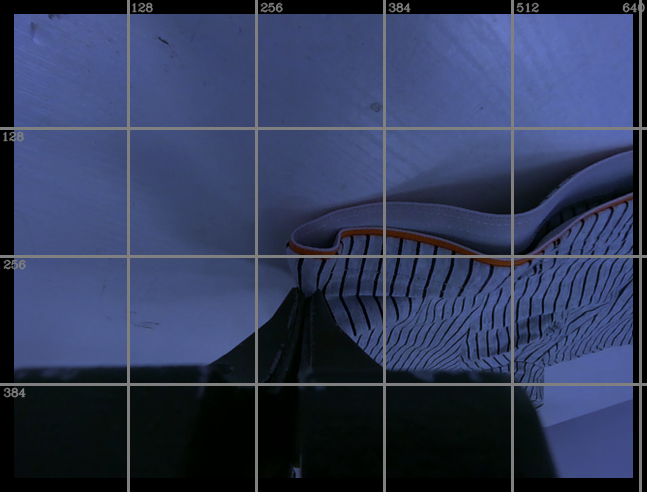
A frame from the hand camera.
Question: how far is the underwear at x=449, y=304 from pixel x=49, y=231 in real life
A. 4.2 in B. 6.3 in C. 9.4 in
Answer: B

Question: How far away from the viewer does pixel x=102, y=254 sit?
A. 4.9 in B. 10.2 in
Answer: A

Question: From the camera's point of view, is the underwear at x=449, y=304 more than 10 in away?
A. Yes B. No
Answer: B

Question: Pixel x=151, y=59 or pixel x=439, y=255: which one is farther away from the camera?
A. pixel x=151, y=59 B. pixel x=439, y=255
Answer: B

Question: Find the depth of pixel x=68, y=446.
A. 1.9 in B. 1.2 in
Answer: B

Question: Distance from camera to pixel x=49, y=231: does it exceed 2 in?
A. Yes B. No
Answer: A

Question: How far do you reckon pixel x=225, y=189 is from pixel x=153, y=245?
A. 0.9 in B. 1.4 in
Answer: B

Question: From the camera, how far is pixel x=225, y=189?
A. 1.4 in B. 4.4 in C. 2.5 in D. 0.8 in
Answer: B

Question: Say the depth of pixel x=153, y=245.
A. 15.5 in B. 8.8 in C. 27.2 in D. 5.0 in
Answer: D

